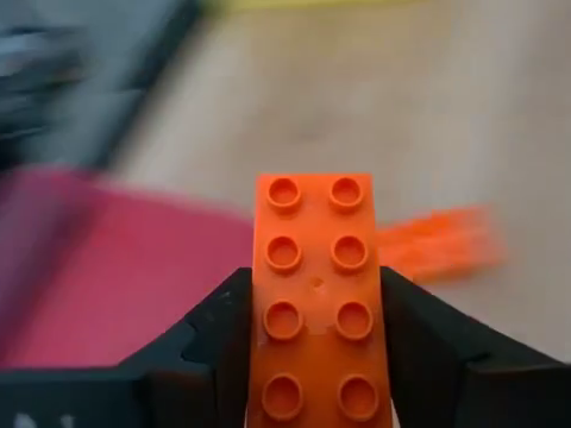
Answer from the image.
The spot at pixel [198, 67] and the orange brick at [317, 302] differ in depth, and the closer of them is the orange brick at [317, 302].
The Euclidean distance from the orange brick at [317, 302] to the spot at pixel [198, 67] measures 14 inches.
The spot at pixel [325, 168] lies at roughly 11 inches from the camera.
